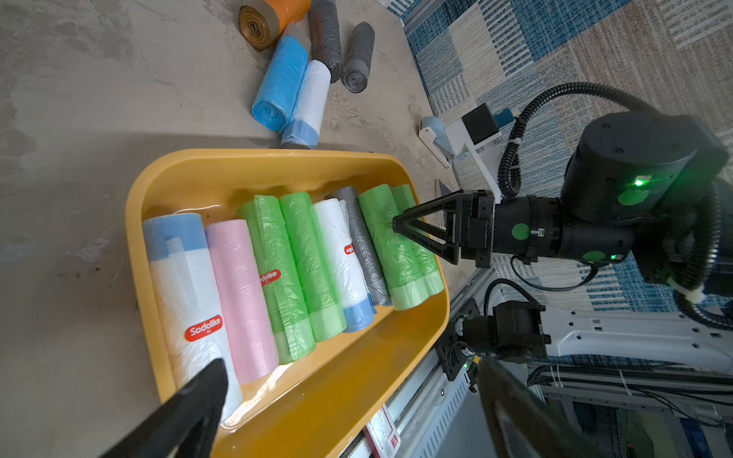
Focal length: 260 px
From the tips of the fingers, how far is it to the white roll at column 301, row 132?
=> 27.3 cm from the fingertips.
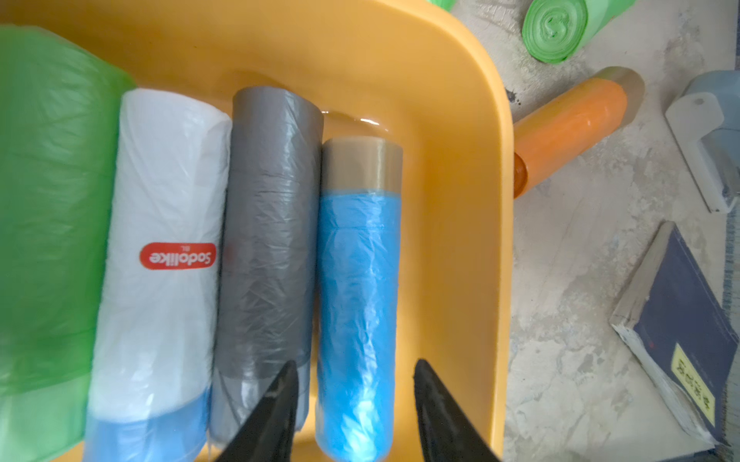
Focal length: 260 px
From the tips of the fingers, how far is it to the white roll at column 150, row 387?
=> 8.4 cm from the fingertips.
